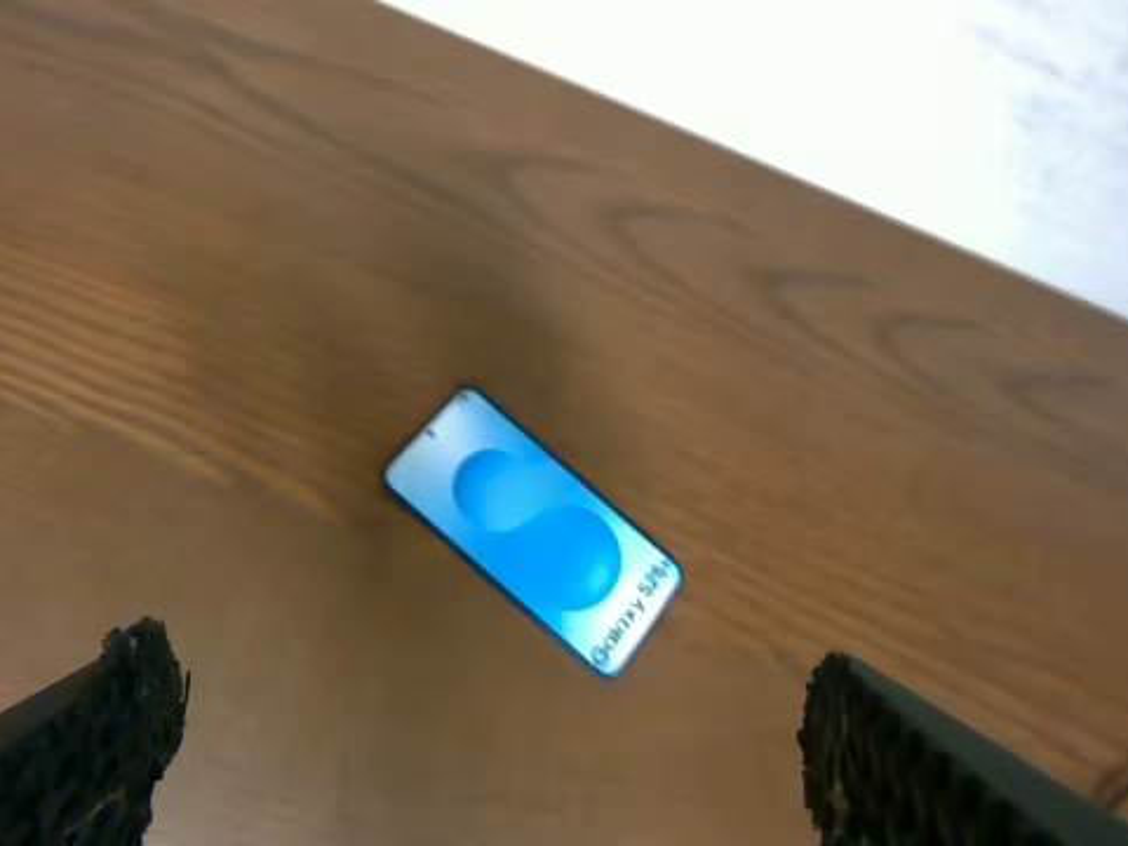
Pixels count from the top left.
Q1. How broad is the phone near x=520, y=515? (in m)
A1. 0.072 metres

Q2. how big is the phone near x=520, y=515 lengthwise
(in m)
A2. 0.157 metres

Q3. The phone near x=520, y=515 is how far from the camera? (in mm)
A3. 401 millimetres

